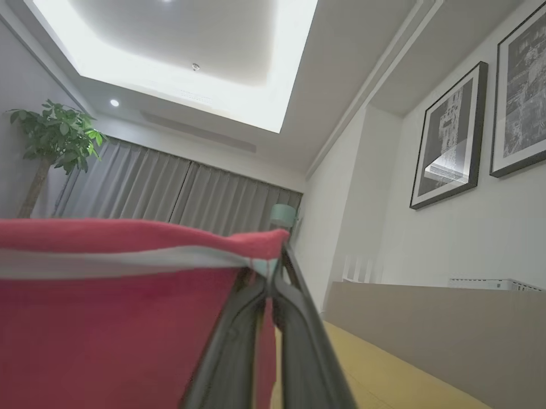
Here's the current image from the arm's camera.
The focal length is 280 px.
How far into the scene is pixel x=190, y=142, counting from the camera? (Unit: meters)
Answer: approx. 3.798 meters
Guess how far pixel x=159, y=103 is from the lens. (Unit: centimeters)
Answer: approx. 322.1 centimeters
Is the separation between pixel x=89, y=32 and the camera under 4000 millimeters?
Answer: yes
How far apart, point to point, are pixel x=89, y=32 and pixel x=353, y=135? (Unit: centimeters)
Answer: approx. 248.3 centimeters
